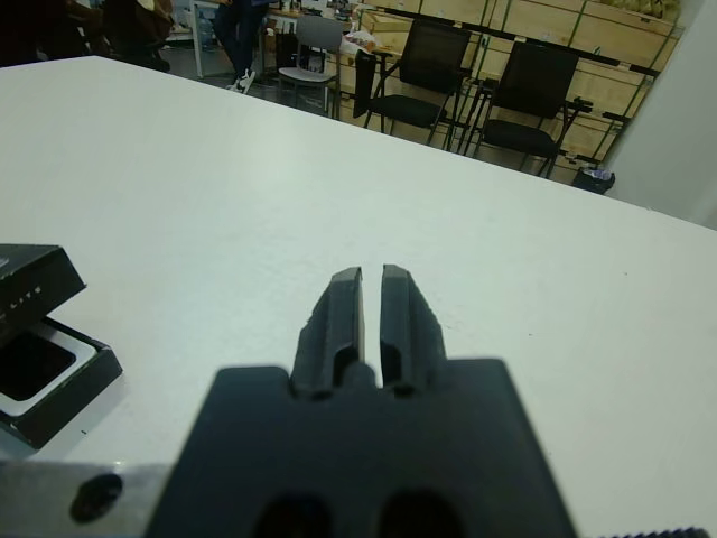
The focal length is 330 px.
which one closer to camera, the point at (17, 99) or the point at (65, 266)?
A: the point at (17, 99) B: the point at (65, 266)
B: the point at (65, 266)
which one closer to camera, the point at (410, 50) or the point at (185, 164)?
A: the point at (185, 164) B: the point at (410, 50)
A: the point at (185, 164)
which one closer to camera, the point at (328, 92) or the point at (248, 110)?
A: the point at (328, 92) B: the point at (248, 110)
B: the point at (248, 110)
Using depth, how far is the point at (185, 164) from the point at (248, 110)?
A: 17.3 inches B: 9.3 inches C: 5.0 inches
B: 9.3 inches
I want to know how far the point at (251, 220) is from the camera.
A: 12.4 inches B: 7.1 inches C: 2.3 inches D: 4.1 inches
A: 12.4 inches
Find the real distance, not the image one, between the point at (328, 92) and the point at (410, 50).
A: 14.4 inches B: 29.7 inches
B: 29.7 inches
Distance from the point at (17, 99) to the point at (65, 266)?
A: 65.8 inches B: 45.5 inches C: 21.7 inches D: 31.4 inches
C: 21.7 inches
